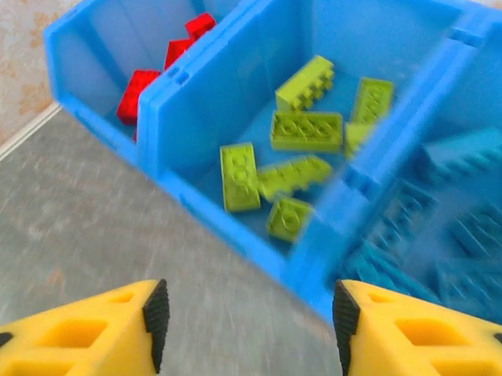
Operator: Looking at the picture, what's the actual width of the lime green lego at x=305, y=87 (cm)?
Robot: 3.4 cm
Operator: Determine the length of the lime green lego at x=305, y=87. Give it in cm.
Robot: 6.9 cm
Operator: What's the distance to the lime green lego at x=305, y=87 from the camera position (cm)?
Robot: 33.2 cm
